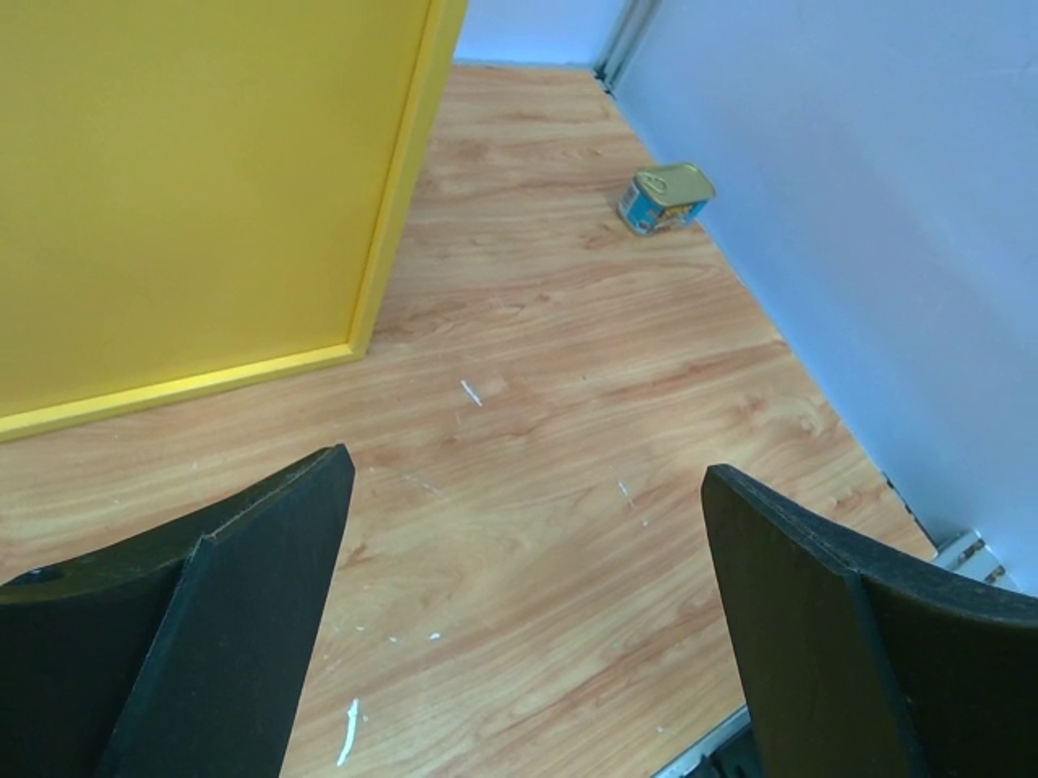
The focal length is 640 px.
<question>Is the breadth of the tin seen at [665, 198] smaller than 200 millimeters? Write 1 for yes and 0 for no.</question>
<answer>1</answer>
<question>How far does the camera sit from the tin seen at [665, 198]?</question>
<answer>Roughly 660 millimeters</answer>
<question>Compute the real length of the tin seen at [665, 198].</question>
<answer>Roughly 107 millimeters</answer>
